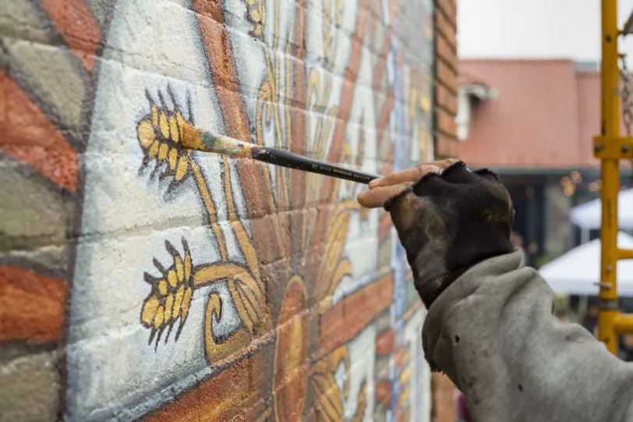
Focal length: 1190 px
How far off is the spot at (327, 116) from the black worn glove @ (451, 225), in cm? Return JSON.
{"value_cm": 46.9}
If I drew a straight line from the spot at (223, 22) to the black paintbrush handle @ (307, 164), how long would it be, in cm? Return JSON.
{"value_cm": 15.7}
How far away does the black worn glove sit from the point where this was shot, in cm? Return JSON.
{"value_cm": 97.0}
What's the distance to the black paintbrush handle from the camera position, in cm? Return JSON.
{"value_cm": 108.3}
